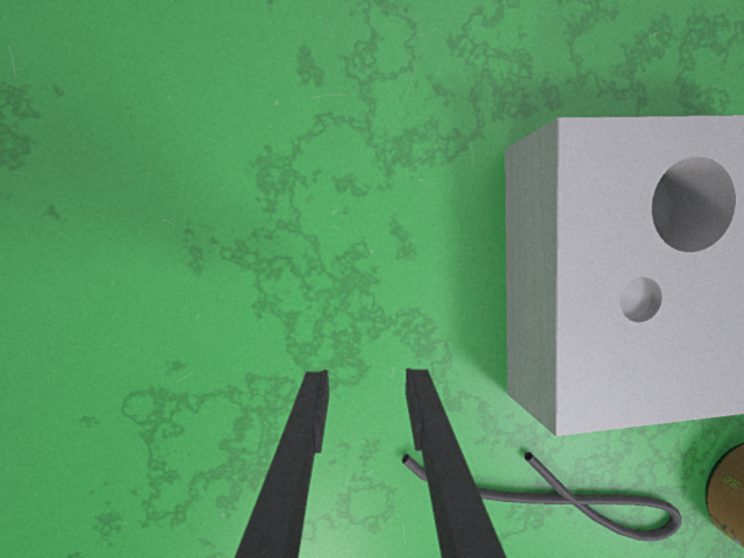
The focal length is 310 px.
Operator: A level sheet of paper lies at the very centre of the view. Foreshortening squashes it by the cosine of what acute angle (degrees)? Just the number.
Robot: 8
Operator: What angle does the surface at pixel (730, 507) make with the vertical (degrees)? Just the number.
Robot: 0
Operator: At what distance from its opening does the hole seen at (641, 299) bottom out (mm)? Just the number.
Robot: 6
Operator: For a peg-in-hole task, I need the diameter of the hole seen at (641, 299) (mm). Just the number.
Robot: 25
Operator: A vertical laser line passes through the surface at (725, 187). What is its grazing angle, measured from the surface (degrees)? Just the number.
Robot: 0
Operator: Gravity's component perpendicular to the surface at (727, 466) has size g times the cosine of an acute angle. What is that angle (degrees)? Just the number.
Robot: 88
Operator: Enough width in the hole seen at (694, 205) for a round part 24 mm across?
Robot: yes
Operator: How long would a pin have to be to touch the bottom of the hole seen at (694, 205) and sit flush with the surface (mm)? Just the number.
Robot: 34
